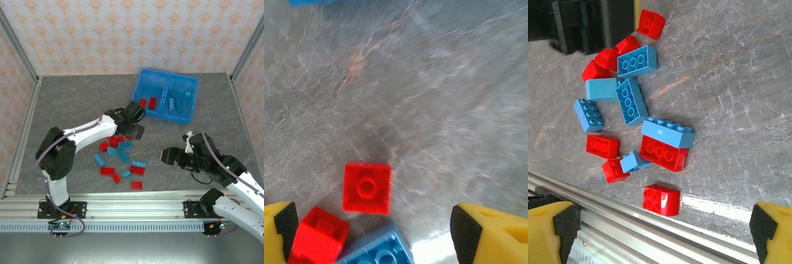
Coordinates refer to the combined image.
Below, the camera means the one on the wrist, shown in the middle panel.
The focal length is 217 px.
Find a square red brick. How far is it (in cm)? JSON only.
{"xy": [367, 188], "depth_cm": 14.8}
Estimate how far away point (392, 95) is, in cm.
16.9
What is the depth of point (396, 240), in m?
0.146
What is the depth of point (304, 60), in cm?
17.2
